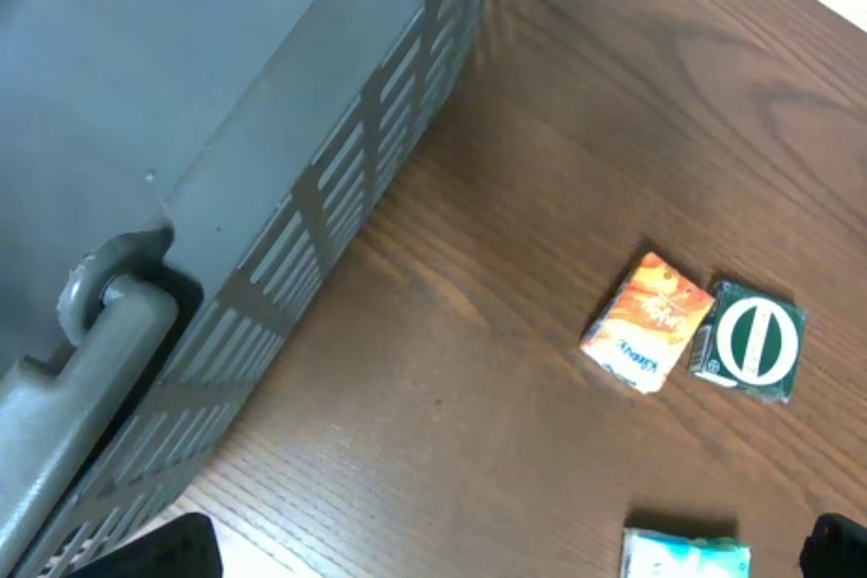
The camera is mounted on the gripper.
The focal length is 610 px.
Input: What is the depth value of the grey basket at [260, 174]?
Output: roughly 6.9 in
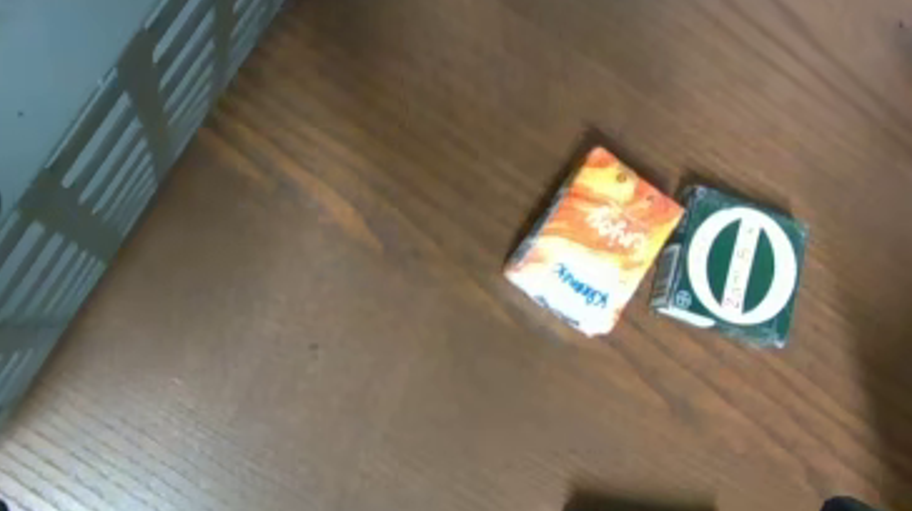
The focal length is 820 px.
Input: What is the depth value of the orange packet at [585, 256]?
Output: roughly 14.5 in
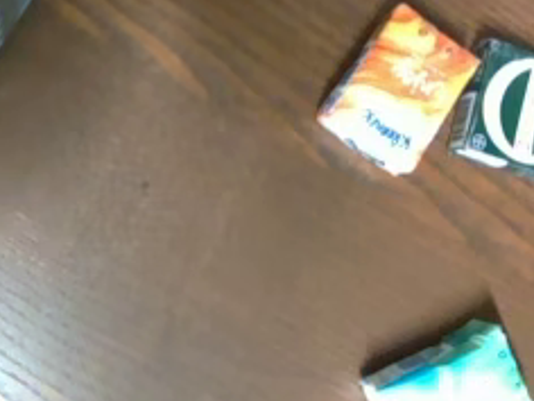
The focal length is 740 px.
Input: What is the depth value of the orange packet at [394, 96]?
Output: roughly 14.6 in
